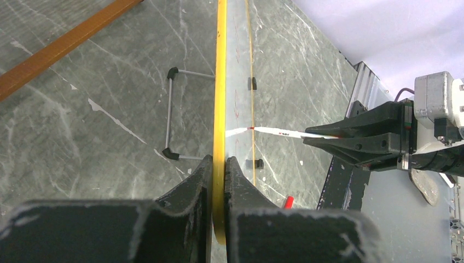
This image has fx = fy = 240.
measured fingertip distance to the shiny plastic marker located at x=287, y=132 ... 0.230 m
